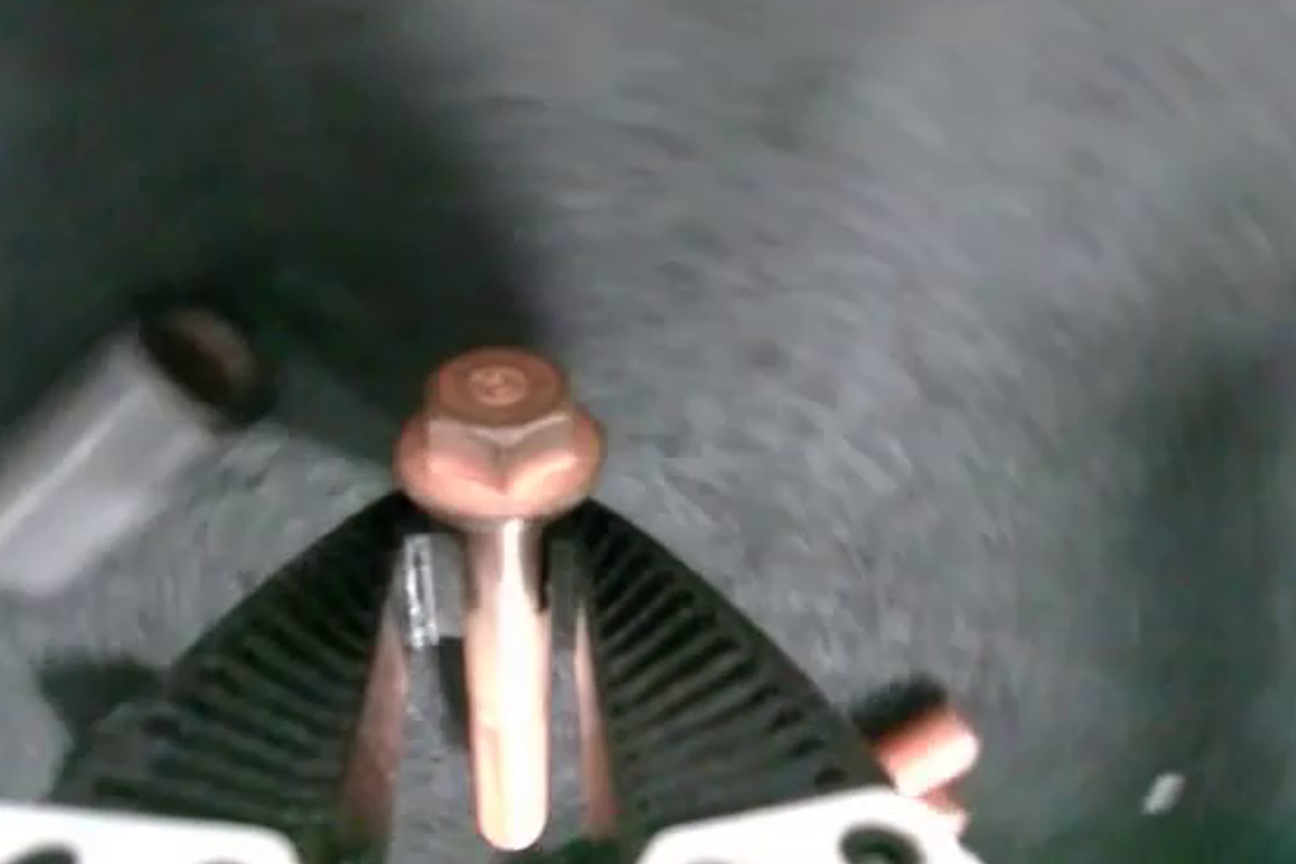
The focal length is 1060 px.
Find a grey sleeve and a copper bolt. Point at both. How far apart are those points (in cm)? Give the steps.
Grey sleeve: at (78, 459), depth ~ 11.6 cm
Copper bolt: at (496, 437), depth ~ 10.6 cm
Gap across the image ~ 4.6 cm
Depth gap = 11.6 - 10.6 = 1.0 cm
Distance = sqrt(gap across the image**2 + depth gap**2) = sqrt(4.6**2 + 1.0**2) = 4.7 cm
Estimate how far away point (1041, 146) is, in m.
0.099
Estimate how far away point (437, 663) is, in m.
0.138
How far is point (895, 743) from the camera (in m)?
0.142
